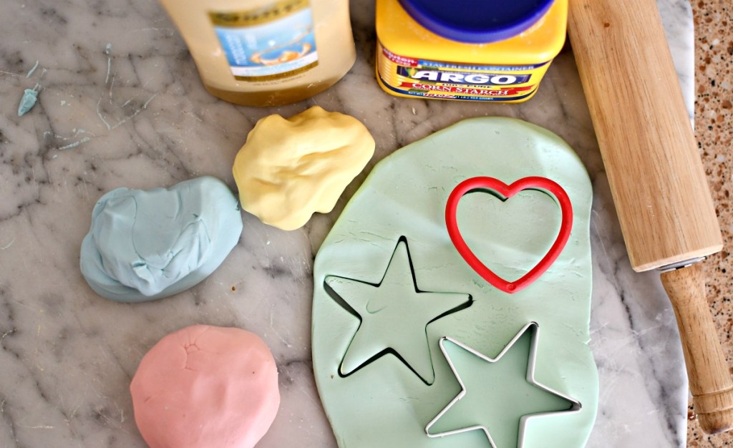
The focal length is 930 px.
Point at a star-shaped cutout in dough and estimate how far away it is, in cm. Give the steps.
Pixel: (394, 316)
Edges: (346, 348), (467, 294)
Size in the image = sqrt((467 - 346)**2 + (348 - 294)**2) = 133 px
True size ~ 7.2 cm
Distance = focal length * true size / size in the image = 930 * 7.2 / 133 = 50.3 cm
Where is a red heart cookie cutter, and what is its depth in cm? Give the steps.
Pixel: (507, 195)
Edges: (446, 215), (569, 235)
Size in the image = sqrt((569 - 446)**2 + (235 - 215)**2) = 125 px
True size ~ 6.7 cm
Distance = focal length * true size / size in the image = 930 * 6.7 / 125 = 49.8 cm
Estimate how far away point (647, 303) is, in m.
0.523
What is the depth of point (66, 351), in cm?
50.2
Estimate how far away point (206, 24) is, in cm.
43.9
